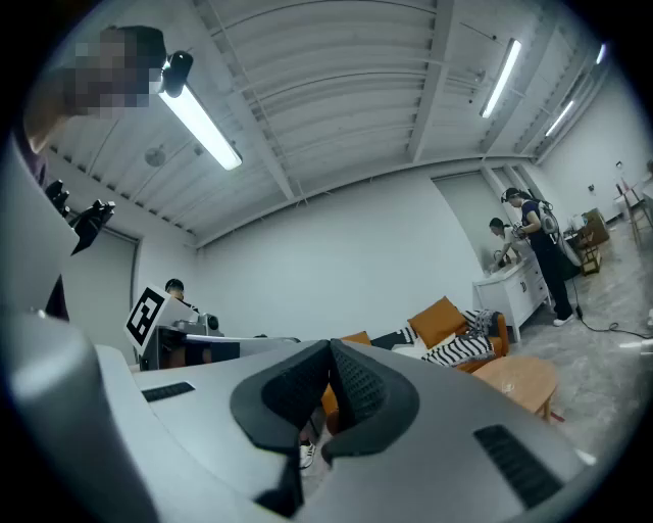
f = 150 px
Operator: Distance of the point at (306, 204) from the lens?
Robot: roughly 2.27 metres
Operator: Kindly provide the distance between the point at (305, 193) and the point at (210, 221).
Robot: roughly 1.63 metres
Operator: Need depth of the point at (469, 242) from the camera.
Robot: roughly 1.78 metres
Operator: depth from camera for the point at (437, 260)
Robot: roughly 1.79 metres
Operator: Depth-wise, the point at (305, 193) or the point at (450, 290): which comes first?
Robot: the point at (450, 290)
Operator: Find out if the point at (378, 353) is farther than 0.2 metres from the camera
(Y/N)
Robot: N
